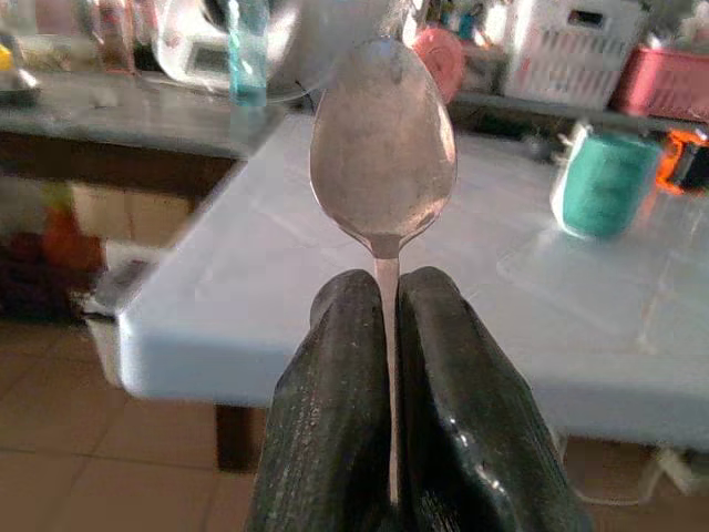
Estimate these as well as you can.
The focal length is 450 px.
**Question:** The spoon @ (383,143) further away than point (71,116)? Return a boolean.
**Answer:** false

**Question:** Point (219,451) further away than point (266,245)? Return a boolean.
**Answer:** true

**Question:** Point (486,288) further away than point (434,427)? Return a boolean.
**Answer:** true

